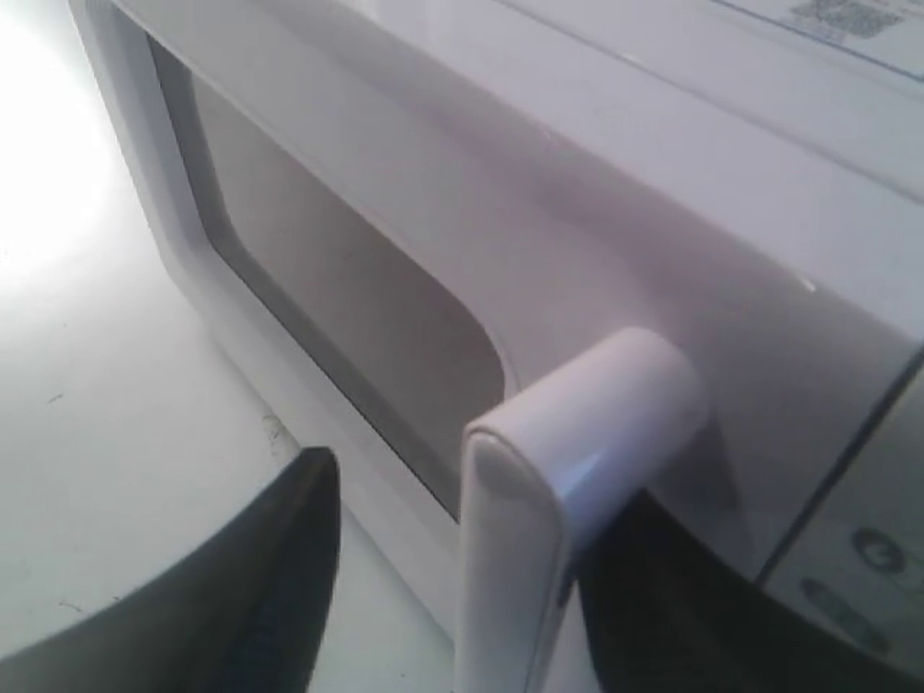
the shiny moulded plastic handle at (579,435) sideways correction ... Right: 1.3 cm
